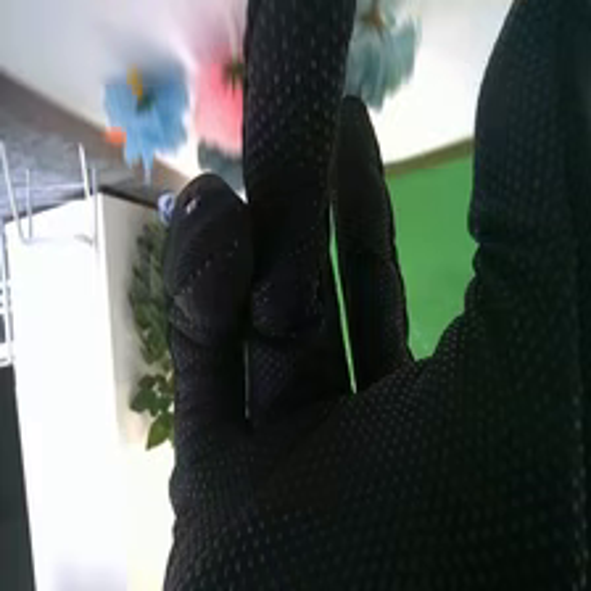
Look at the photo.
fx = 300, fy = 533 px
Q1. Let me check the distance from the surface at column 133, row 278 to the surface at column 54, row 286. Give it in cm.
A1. 62.4

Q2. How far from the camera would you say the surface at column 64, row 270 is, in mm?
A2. 2464

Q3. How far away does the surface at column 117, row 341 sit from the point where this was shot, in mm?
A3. 2435

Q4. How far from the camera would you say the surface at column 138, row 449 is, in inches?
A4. 99.5

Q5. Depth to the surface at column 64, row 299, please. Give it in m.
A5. 2.458

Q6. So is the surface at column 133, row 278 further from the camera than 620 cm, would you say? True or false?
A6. False

